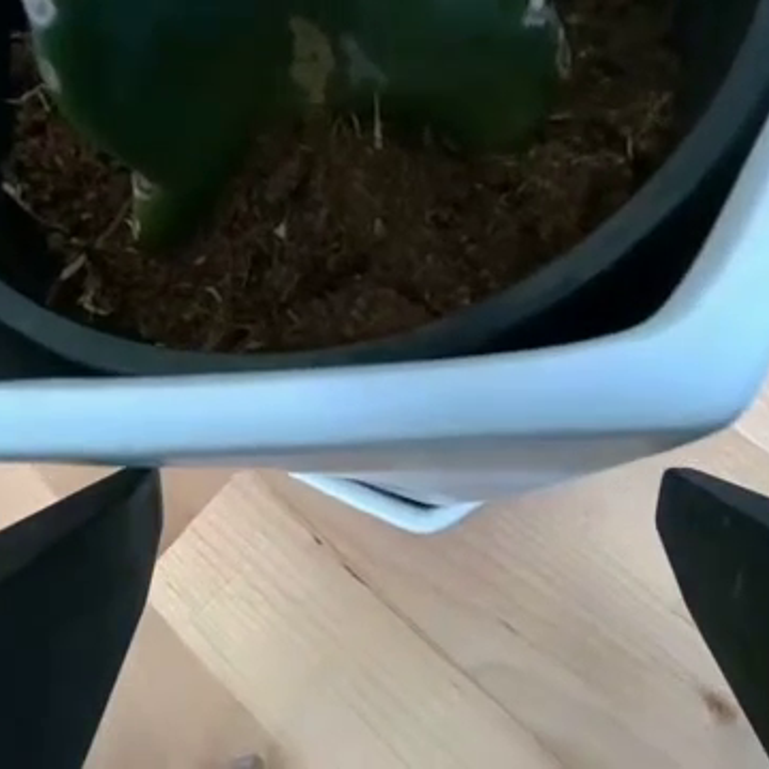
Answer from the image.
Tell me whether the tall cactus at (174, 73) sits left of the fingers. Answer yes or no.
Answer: yes
